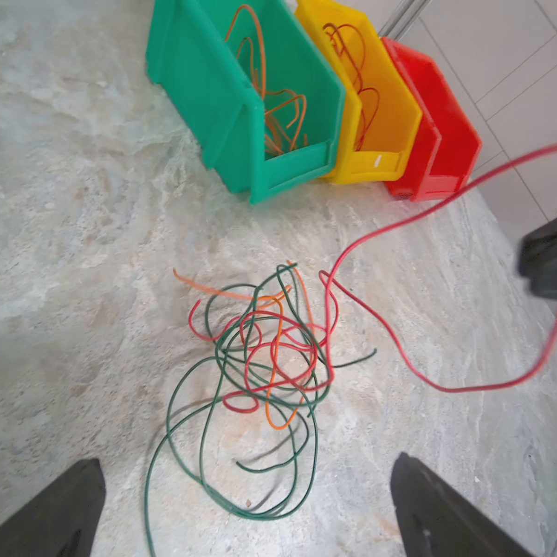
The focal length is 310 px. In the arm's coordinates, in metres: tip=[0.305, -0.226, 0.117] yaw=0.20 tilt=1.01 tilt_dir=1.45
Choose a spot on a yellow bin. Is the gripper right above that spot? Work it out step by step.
Yellow bin: at (390, 110)
Where the gripper would land: (166, 464)
Gap right in the image ≈ 0.197 m
Gap up in the image ≈ 0.333 m
Image right, in the arm's axes = (cos(yaw), sin(yaw)) = (cos(0.20), sin(0.20)) = (0.980, 0.199)
Image up, in the arm's axes = (-sin(yaw), cos(yaw)) = (-0.199, 0.980)
Move = gap right × image right + gap up × image up = 0.197 × (0.980, 0.199) + 0.333 × (-0.199, 0.980) = (0.127, 0.366) m
Goal = tip + move = (0.305, -0.226) + (0.127, 0.366) = (0.432, 0.140) m
Length of the move = √(0.127² + 0.366²) = 0.387 m
Lined up (within 0.02 m)? 0.387 ≥ 0.02, so no
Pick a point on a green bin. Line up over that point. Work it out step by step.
Green bin: at (202, 87)
Where the gripper would land: (166, 464)
Gap right in the image ≈ -0.014 m, ignoring height (the point only appears right of the landing spot because of the viewpoint)
Gap up in the image ≈ 0.247 m
Image right, in the arm's axes = (cos(yaw), sin(yaw)) = (cos(0.20), sin(0.20)) = (0.980, 0.199)
Image up, in the arm's axes = (-sin(yaw), cos(yaw)) = (-0.199, 0.980)
Move = gap right × image right + gap up × image up = -0.014 × (0.980, 0.199) + 0.247 × (-0.199, 0.980) = (-0.063, 0.239) m
Goal = tip + move = (0.305, -0.226) + (-0.063, 0.239) = (0.242, 0.013) m
Length of the move = √((-0.063)² + 0.239²) = 0.247 m
Already lined up (within 0.02 m)? 0.247 ≥ 0.02, so no
